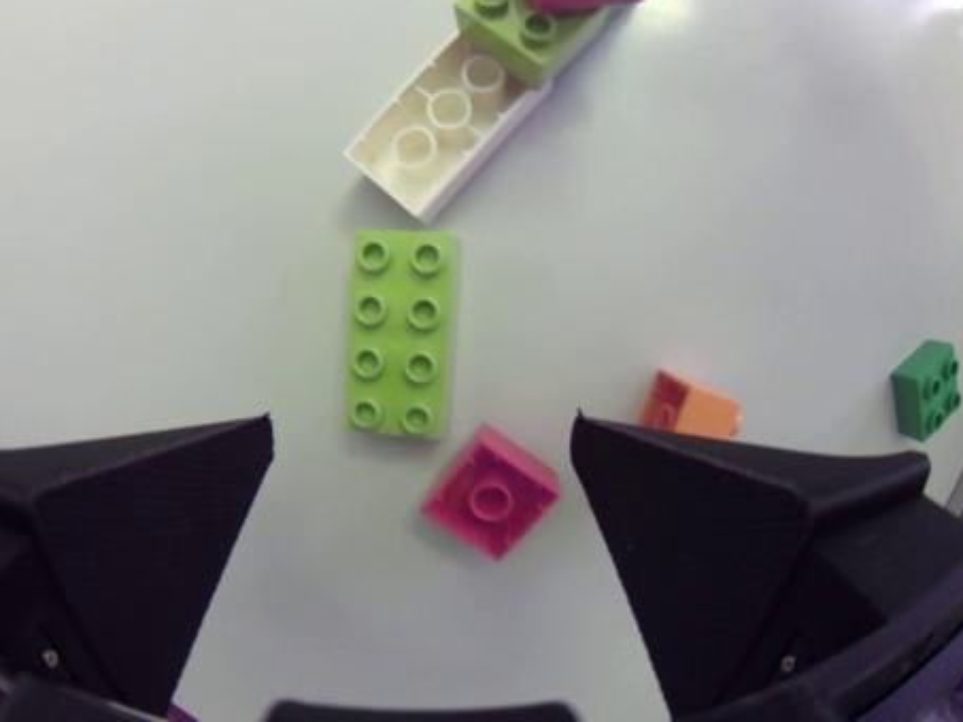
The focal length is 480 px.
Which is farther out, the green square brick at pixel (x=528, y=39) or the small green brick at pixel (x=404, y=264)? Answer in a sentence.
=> It's the small green brick.
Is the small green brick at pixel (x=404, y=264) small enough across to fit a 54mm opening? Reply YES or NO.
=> YES
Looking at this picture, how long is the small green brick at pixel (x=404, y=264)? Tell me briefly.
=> Roughly 61mm at its longest.
